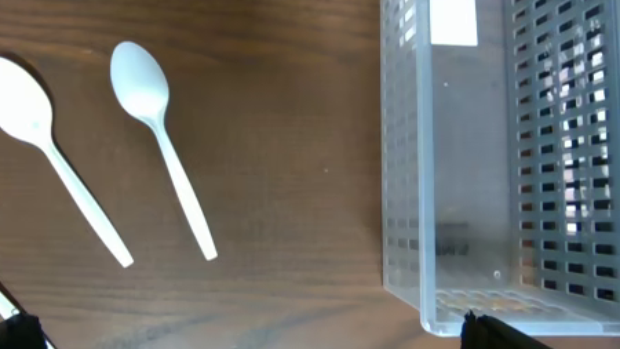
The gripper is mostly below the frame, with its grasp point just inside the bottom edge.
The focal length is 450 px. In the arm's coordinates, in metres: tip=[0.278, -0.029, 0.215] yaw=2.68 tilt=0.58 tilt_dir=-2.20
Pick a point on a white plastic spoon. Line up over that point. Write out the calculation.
White plastic spoon: at (14, 97)
Where the gripper would land: (210, 264)
Gap right in the picture ≈ -0.136 m
Gap up in the picture ≈ 0.112 m
Picture right, in the arm's axes = (cos(yaw), sin(yaw)) = (cos(2.68), sin(2.68)) = (-0.895, 0.445)
Picture up, in the arm's axes = (-sin(yaw), cos(yaw)) = (-0.445, -0.895)
Move = gap right × picture right + gap up × picture up = -0.136 × (-0.895, 0.445) + 0.112 × (-0.445, -0.895) = (0.072, -0.161) m
Goal = tip + move = (0.278, -0.029) + (0.072, -0.161) = (0.350, -0.190) m
Distance to move = √(0.072² + (-0.161)²) = 0.176 m
Lined up before moving (within 0.02 m)? 0.176 ≥ 0.02, so no
